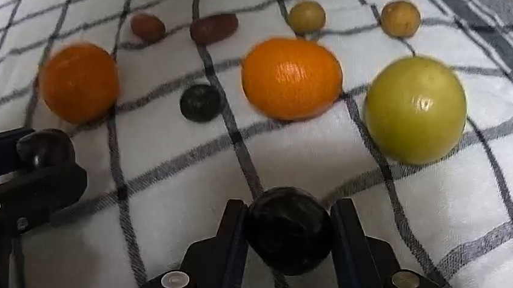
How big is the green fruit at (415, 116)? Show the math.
Physical size ≈ 4.7 cm
Endpoints: (415, 56), (415, 164)
Apparent size = 164 - 56 = 108 px
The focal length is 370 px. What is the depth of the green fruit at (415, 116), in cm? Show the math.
Distance = focal length × physical size / apparent size = 370 × 4.7 / 108 = 16.1 cm
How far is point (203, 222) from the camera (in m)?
0.148
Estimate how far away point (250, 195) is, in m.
0.157
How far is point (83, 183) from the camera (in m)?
0.134
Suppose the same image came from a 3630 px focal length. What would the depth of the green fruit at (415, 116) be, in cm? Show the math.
Distance = focal length × physical size / apparent size = 3630 × 4.7 / 108 = 158.0 cm
